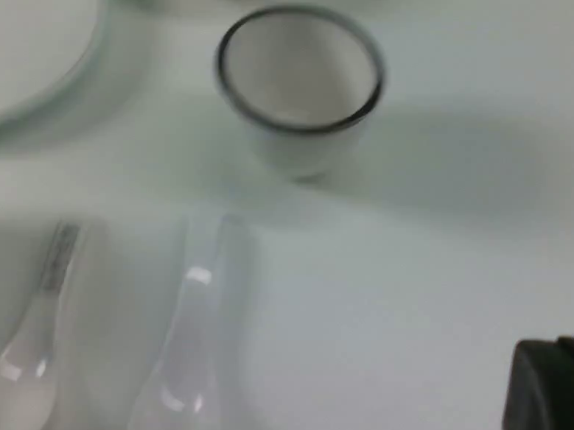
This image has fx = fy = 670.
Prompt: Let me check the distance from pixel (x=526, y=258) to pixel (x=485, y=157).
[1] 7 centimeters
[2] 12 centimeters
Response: [1] 7 centimeters

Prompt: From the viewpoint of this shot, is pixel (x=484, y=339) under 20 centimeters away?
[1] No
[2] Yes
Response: [1] No

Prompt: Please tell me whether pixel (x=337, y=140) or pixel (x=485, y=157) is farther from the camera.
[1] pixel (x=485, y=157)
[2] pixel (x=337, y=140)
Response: [1] pixel (x=485, y=157)

